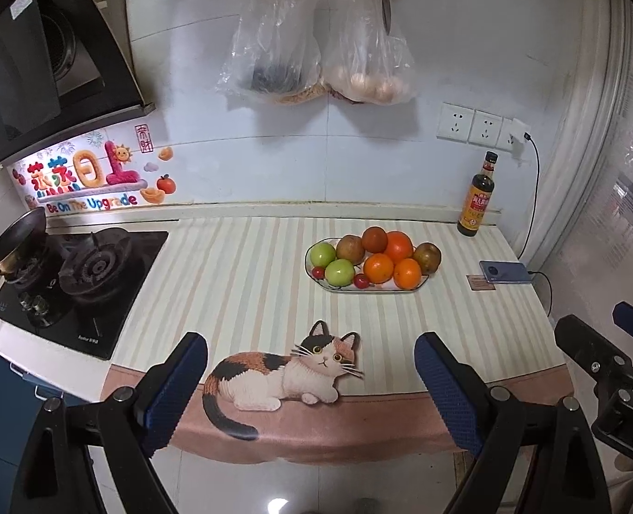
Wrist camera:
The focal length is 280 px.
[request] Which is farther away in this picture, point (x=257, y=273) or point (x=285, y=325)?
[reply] Checking point (x=257, y=273) against point (x=285, y=325), the farther from the camera turns out to be point (x=257, y=273).
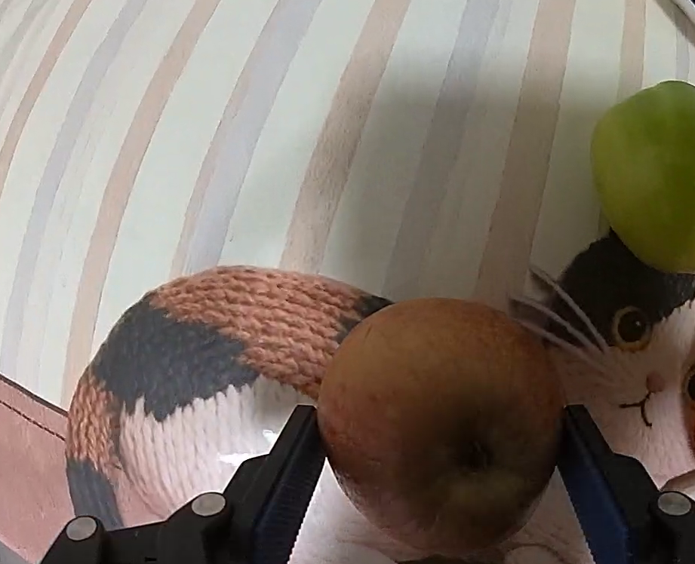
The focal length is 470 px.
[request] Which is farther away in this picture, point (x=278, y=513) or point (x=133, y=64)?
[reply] Checking point (x=278, y=513) against point (x=133, y=64), the farther from the camera turns out to be point (x=133, y=64).
